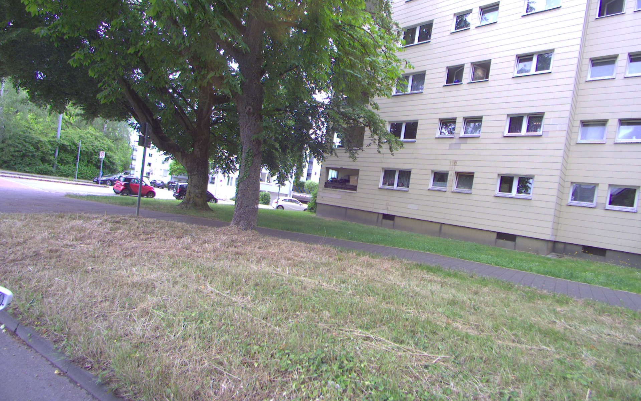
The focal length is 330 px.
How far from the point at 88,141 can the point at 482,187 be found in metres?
42.6

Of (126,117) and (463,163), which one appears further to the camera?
(126,117)

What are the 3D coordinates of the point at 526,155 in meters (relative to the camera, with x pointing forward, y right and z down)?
(14.41, 8.94, -2.27)

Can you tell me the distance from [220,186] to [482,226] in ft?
119

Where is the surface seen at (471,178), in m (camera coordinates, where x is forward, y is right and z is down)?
(16.26, 7.38, -1.45)

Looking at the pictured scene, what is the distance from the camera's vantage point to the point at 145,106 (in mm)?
15188

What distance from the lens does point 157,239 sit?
6661mm

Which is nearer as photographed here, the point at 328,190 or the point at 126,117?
the point at 126,117

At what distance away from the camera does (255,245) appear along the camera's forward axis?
6777mm

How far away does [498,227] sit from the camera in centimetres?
1497

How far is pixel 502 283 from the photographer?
21.3 ft

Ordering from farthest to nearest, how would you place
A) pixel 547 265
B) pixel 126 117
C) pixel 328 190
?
pixel 328 190 → pixel 126 117 → pixel 547 265

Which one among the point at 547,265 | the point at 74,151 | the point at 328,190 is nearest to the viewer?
the point at 547,265

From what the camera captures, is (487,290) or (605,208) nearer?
(487,290)

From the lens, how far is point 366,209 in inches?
784

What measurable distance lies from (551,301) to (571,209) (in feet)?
37.8

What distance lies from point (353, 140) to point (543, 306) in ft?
33.1

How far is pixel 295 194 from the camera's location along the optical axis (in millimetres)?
48845

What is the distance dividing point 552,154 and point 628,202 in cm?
512

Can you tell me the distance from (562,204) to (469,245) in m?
4.73

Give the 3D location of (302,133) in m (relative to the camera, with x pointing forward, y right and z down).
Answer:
(13.34, -0.77, -2.95)

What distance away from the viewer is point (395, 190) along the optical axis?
736 inches

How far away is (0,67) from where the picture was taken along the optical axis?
42.7ft
